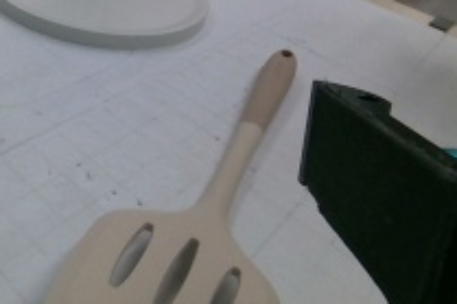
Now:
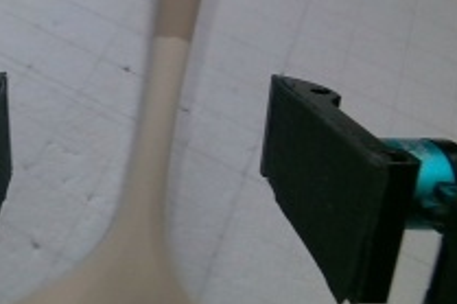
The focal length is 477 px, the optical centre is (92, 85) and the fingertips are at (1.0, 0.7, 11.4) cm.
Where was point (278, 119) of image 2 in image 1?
[321, 124]
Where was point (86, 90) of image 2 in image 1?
[188, 140]
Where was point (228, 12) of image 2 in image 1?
[293, 128]
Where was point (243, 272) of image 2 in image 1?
[280, 264]
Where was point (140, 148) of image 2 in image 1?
[219, 178]
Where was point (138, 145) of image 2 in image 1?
[217, 176]
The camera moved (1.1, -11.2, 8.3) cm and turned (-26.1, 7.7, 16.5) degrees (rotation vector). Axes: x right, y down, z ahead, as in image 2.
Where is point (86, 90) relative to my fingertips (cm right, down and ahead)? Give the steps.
In image 1: (188, 140)
Lens distortion: small
Without the rotation = (188, 140) rotated by (26.1, -7.7, -16.5) degrees = (106, -103)
Shift in y = -103 - 90 = -193 px
Pixels from centre = -103 - 85 = -188 px
Depth = (focal length × move down - pixels from centre × move ahead) / shift = (477 × (-11.2) - (-188) × 8.3) / (-193) = (-5342.4 - (-1560.4)) / (-193) = -3782 / (-193) = 19.6 cm
Right of the camera = (x - centre x) × depth / focal length = (86 - 92) × 19.6 / 477 = -0.2 cm
Down from the camera = (y - centre y) × depth / focal length = (90 - 85) × 19.6 / 477 = 0.2 cm
Offset = (right, down, depth) - fingertips = (-0.2, 0.2, 19.6) - (1.0, 0.7, 11.4) = (-1.2, -0.5, 8.2) cm
Between the fingers? no
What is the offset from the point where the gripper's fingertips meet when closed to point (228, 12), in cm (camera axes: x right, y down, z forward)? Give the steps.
In image 1: (293, 128)
Lens distortion: small
Without the rotation = (293, 128) rotated by (26.1, -7.7, -16.5) degrees = (207, -146)
Shift in y = -146 - 12 = -158 px
Pixels from centre = -146 - 85 = -231 px
Depth = (focal length × move down - pixels from centre × move ahead) / shift = (477 × (-11.2) - (-231) × 8.3) / (-158) = (-5342.4 - (-1917.3)) / (-158) = -3425.1 / (-158) = 21.7 cm
Right of the camera = (x - centre x) × depth / focal length = (228 - 92) × 21.7 / 477 = 6.2 cm
Down from the camera = (y - centre y) × depth / focal length = (12 - 85) × 21.7 / 477 = -3.3 cm
Offset = (right, down, depth) - fingertips = (6.2, -3.3, 21.7) - (1.0, 0.7, 11.4) = (5.2, -4.0, 10.3) cm
Between the fingers? no
